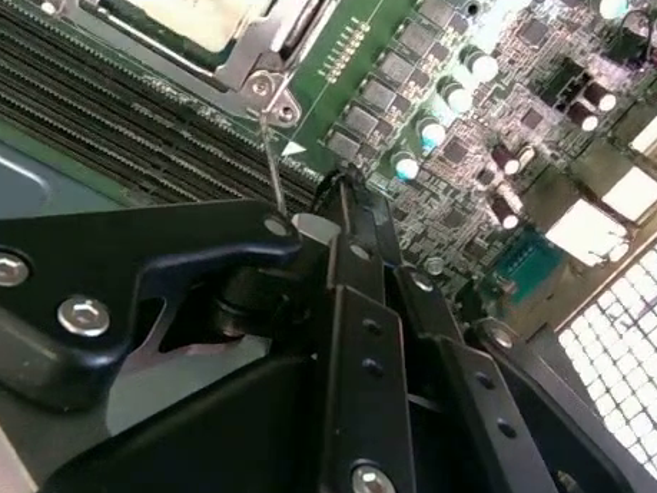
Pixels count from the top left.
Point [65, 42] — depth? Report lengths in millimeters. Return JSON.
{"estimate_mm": 180}
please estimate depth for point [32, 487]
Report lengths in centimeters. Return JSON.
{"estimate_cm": 6.2}
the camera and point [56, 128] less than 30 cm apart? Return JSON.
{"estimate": true}
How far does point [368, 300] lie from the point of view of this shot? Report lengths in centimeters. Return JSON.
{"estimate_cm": 10.3}
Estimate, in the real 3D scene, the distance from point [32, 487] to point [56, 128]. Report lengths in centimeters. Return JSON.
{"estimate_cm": 16.1}
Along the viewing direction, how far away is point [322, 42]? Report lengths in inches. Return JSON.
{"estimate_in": 7.3}
